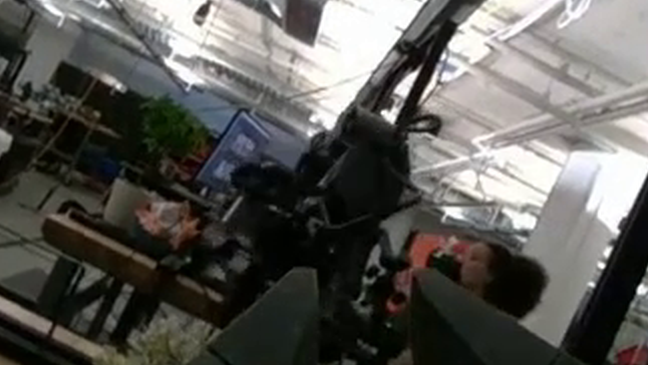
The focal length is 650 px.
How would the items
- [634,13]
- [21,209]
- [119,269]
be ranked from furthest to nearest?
[21,209]
[634,13]
[119,269]

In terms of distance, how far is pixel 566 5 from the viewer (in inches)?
134.88

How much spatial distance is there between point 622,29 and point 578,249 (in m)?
1.49

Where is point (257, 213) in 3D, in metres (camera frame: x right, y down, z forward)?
(-0.057, 0.027, 0.555)

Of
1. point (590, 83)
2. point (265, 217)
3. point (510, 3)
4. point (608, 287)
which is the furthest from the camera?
point (590, 83)

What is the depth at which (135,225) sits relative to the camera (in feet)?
6.38

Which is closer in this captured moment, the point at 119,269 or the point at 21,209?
the point at 119,269

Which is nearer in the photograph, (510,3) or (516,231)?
(510,3)

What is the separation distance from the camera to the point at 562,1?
3422 millimetres

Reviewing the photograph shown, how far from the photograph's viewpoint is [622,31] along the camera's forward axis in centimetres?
354.3

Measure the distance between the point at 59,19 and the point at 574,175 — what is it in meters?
4.14

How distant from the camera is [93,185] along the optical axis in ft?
16.73

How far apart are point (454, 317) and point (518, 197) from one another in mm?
5243

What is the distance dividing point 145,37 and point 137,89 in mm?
423

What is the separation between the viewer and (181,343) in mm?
295

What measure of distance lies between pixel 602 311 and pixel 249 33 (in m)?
4.79

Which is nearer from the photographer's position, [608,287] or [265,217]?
[265,217]

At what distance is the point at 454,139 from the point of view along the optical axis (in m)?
5.22

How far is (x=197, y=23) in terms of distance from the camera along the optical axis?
5.19 metres

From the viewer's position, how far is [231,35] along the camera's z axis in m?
5.25

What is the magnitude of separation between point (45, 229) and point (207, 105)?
3.69 metres

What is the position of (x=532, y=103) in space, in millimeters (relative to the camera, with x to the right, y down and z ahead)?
(1480, -562, 4633)

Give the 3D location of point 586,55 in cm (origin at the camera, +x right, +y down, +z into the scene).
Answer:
(158.1, -76.6, 392.7)
